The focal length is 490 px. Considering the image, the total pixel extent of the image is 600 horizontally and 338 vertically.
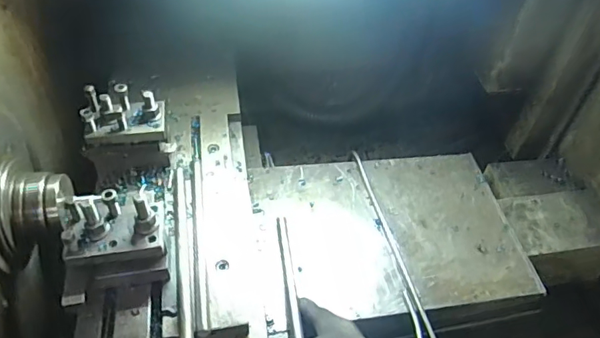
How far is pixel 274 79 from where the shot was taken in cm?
114.7

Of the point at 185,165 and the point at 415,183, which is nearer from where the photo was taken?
the point at 185,165

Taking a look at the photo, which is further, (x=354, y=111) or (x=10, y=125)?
(x=354, y=111)

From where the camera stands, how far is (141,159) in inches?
27.06

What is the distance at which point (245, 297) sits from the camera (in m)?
0.594

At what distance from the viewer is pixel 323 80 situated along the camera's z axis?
45.85 inches

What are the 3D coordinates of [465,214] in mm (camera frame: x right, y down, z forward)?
(281, 76, 816)

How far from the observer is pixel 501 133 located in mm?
1083

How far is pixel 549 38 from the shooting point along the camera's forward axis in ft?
2.942

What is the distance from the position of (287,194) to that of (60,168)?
0.353 meters

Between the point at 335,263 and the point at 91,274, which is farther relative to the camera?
the point at 335,263

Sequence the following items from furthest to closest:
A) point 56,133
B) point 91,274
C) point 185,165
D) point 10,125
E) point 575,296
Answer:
point 575,296, point 56,133, point 185,165, point 10,125, point 91,274

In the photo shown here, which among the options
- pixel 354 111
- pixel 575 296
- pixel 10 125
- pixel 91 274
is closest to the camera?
pixel 91 274

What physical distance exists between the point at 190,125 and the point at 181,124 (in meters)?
0.013

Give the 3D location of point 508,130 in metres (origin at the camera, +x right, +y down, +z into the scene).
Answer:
(0.471, -0.087, 1.070)

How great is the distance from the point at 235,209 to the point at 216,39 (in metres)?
0.339

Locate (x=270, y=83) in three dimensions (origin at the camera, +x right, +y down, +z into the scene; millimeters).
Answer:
(-66, -200, 1147)

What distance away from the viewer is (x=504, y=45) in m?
0.909

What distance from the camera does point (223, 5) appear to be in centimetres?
86.6

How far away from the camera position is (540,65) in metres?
0.939

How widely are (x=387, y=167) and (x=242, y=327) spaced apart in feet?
1.374

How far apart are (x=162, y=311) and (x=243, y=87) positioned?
661mm

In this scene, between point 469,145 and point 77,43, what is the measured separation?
0.845 meters
